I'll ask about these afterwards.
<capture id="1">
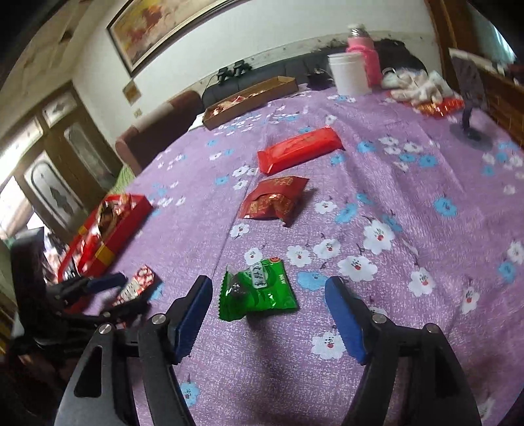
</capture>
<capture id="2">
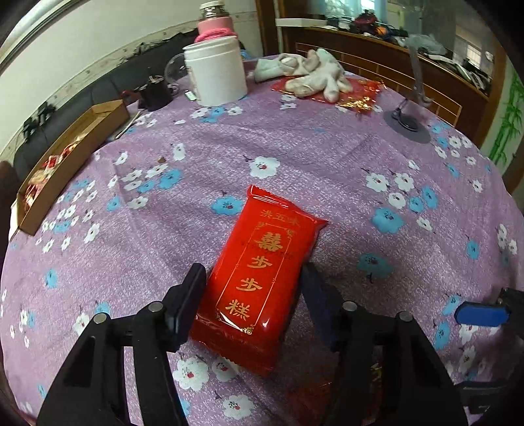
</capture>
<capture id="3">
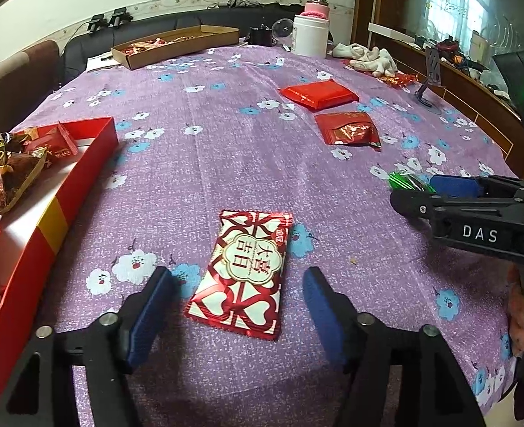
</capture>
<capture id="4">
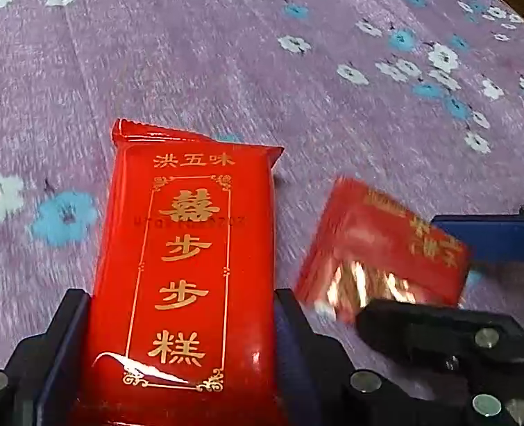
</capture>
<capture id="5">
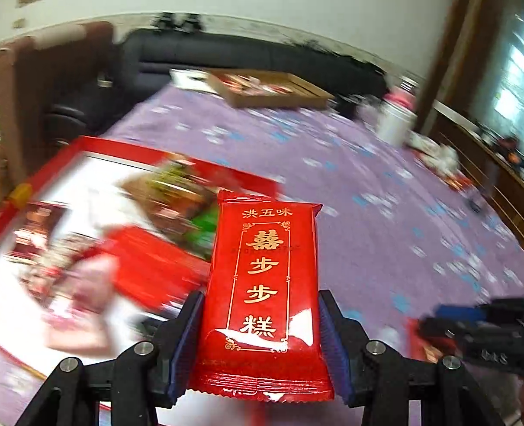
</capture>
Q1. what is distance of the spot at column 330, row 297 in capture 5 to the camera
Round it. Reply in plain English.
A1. The z-distance from the camera to the spot at column 330, row 297 in capture 5 is 4 inches.

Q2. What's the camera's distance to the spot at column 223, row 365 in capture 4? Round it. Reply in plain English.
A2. Along the camera's viewing axis, the spot at column 223, row 365 in capture 4 is 4 inches out.

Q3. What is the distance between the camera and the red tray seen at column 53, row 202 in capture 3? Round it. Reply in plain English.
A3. The red tray seen at column 53, row 202 in capture 3 has a depth from the camera of 4 inches.

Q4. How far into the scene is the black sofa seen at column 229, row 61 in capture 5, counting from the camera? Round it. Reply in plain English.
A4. The distance from the camera to the black sofa seen at column 229, row 61 in capture 5 comes out to 55 inches.

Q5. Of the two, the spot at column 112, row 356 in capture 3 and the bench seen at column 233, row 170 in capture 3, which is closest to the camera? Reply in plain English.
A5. In the comparison between the spot at column 112, row 356 in capture 3 and the bench seen at column 233, row 170 in capture 3, the closer to the camera is the spot at column 112, row 356 in capture 3.

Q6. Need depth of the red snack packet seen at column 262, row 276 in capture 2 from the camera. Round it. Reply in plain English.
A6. In camera coordinates, the red snack packet seen at column 262, row 276 in capture 2 has a depth of 4 inches.

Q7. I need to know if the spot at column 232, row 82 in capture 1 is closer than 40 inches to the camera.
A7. Nope.

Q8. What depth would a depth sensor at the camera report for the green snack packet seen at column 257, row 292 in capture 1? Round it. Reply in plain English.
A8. The distance between the lens and the green snack packet seen at column 257, row 292 in capture 1 is 5 inches.

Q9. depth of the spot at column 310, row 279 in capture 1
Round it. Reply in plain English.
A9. The image puts the spot at column 310, row 279 in capture 1 at a depth of 5 inches.

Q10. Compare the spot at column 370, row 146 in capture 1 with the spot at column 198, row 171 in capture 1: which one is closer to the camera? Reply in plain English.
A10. Of the spot at column 370, row 146 in capture 1 and the spot at column 198, row 171 in capture 1, nearest the camera position is the spot at column 370, row 146 in capture 1.

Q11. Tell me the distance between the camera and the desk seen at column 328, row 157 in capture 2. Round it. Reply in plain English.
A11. The distance from the camera to the desk seen at column 328, row 157 in capture 2 comes out to 7 inches.

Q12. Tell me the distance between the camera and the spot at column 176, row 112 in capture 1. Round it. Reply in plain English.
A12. The camera is separated from the spot at column 176, row 112 in capture 1 by 56 inches.

